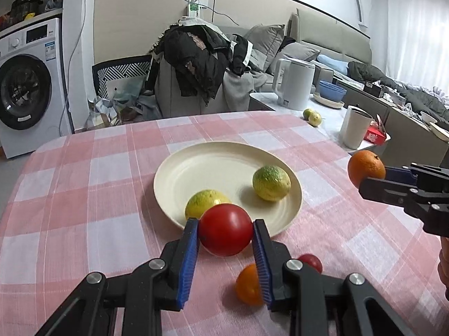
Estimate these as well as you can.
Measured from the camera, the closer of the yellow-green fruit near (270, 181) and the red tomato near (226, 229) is the red tomato.
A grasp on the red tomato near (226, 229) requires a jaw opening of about 1.2in.
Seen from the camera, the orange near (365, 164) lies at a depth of 6.1in.
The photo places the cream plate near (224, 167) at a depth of 13.1in.
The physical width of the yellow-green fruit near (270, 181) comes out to 1.8in.
